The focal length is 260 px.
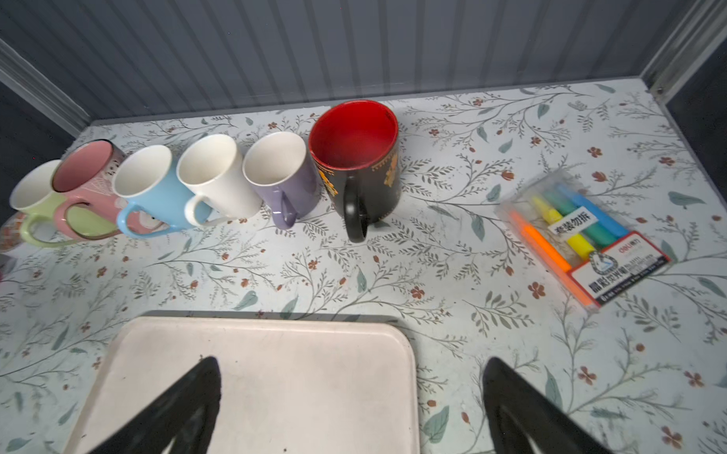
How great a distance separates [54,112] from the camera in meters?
0.589

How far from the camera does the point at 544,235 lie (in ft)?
1.017

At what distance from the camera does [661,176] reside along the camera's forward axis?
339 mm

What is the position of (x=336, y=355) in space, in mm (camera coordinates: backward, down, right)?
(-294, 133, -31)

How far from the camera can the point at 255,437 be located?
0.270 metres

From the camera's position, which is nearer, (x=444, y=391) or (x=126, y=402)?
(x=444, y=391)

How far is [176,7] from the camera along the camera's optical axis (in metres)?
0.416

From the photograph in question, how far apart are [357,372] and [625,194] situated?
14.83 inches

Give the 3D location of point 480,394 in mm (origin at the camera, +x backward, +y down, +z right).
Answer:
(-264, 151, 113)

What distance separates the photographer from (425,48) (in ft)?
1.436

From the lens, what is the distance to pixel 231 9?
1.348 feet

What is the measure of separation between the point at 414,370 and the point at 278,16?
1.684ft

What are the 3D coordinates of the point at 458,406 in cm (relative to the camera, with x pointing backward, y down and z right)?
(-26.2, 16.1, 9.0)

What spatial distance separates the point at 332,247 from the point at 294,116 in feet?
0.910

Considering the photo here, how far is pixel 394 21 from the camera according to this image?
0.407 m

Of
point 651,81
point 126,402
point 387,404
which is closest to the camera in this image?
point 387,404

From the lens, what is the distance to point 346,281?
336 mm

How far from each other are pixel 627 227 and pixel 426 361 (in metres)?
0.273

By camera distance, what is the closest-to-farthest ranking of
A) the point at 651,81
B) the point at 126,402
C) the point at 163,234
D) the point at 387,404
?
the point at 387,404
the point at 126,402
the point at 163,234
the point at 651,81

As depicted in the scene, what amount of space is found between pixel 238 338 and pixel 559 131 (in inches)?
20.12

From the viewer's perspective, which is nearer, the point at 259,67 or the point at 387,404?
the point at 387,404

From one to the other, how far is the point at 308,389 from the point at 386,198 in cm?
22.0

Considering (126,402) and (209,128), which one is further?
(209,128)
